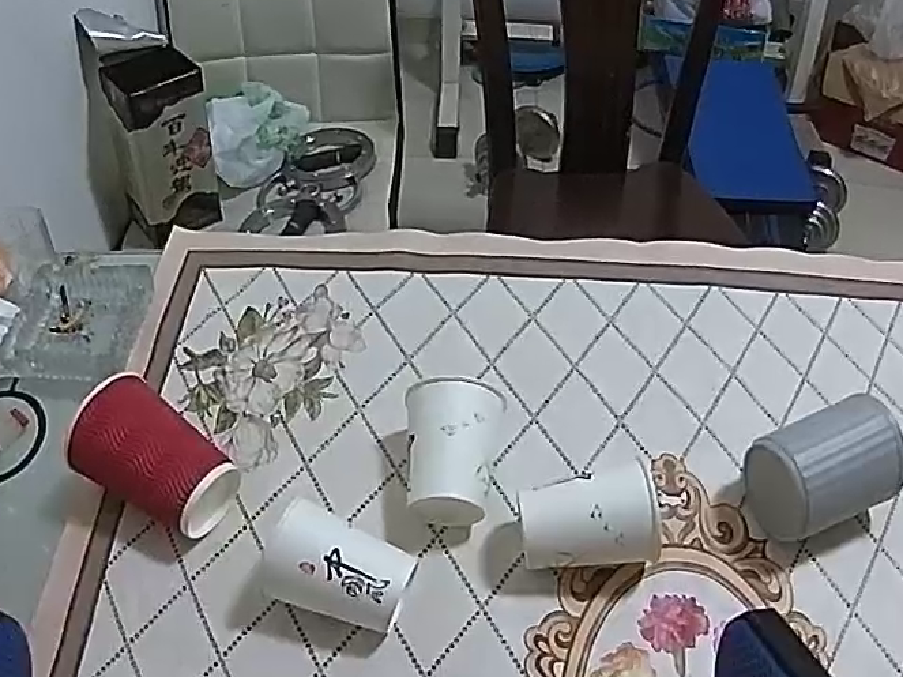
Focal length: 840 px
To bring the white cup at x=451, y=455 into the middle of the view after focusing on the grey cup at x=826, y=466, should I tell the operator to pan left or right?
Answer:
left
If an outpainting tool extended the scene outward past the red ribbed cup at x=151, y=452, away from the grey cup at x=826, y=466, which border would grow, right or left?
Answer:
left
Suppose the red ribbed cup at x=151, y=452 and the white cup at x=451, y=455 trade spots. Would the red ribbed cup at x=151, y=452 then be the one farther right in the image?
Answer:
yes
